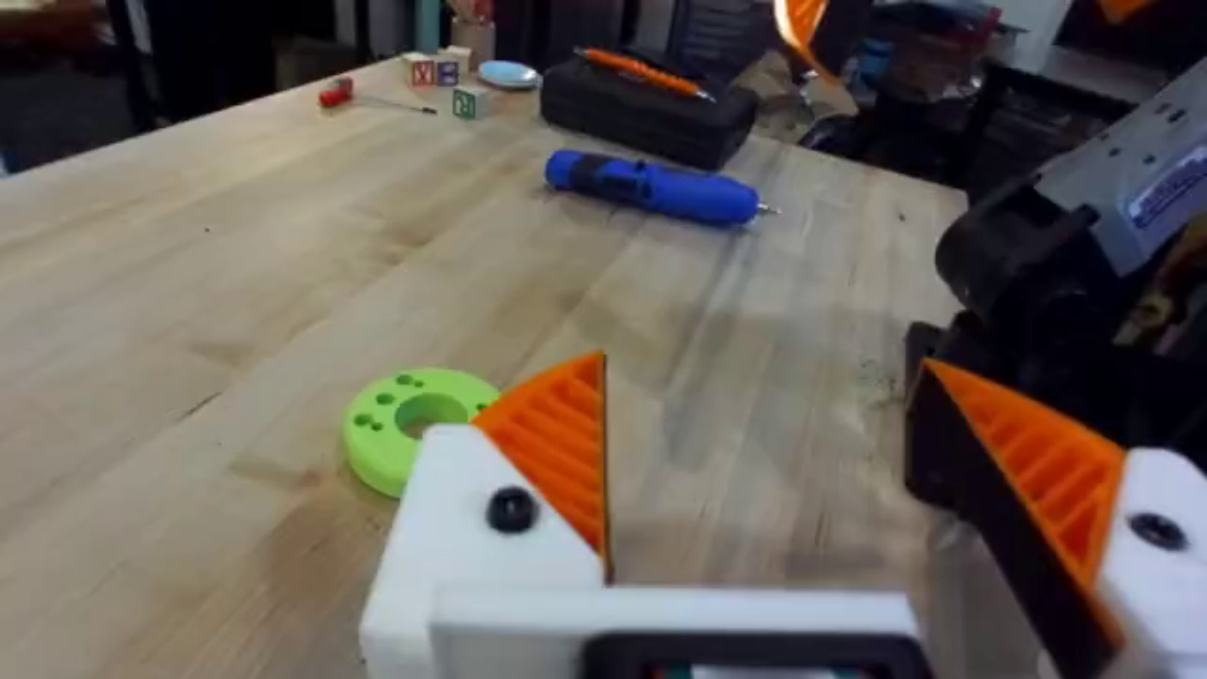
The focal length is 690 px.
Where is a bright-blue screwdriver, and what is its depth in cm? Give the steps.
Position in the image: (649, 185)
Opposite edges: (653, 212), (661, 164)
Span in pixels = sqrt((661 - 653)^2 + (212 - 164)^2) = 49 px
Real span ≈ 4.7 cm
Depth = focal length * real span / span in pixels = 690 * 4.7 / 49 = 66.2 cm
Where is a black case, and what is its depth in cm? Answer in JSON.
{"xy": [644, 108], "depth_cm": 77.6}
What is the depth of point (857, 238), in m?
0.709
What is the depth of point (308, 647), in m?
0.282
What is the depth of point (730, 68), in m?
1.821
